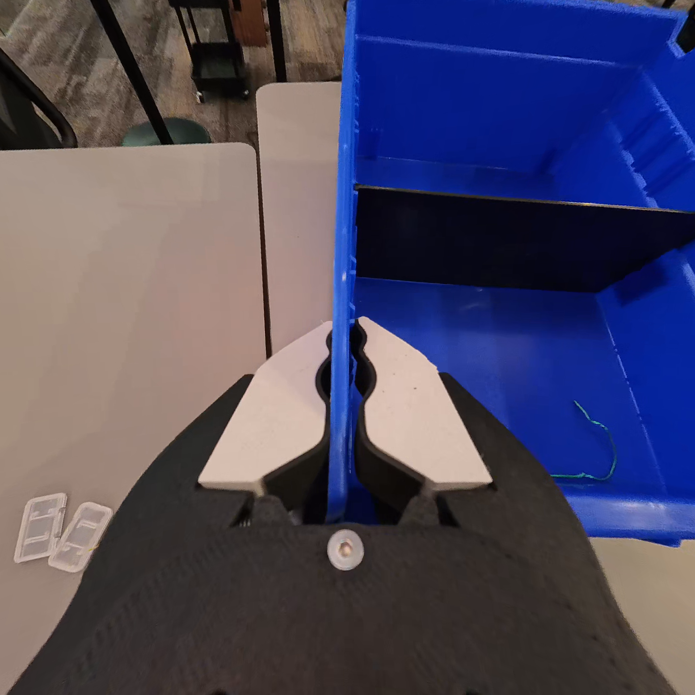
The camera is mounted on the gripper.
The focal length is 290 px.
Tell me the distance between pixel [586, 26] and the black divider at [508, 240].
About 153 mm, straight-line.
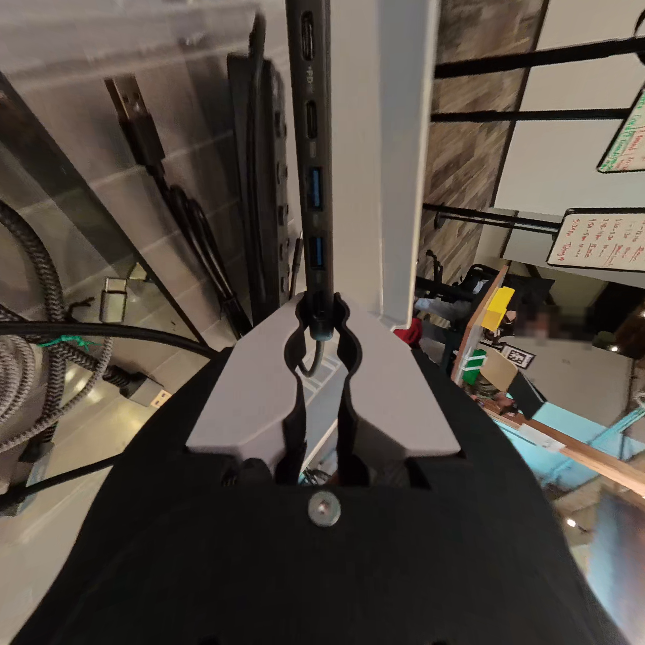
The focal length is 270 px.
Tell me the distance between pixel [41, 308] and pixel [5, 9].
About 108 mm, straight-line.
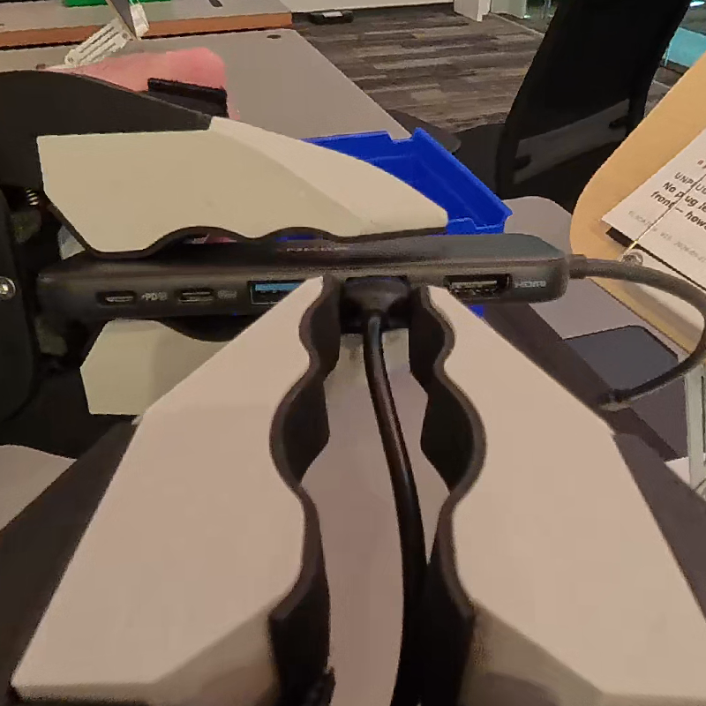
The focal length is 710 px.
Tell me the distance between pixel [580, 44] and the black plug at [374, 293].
About 1225 mm, straight-line.
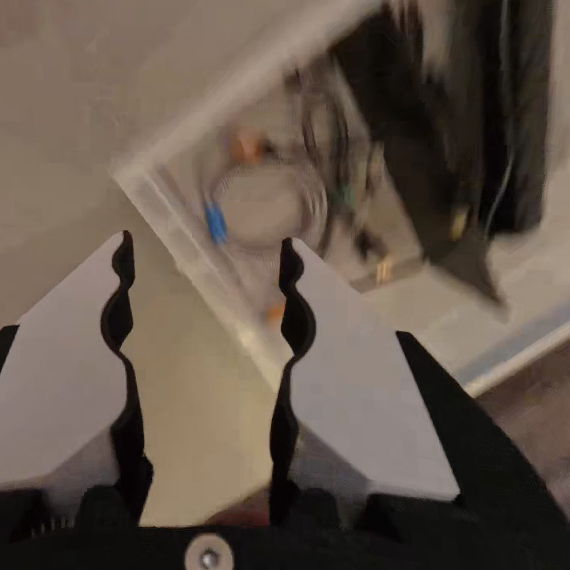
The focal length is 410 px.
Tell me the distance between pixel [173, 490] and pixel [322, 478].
About 342 mm, straight-line.
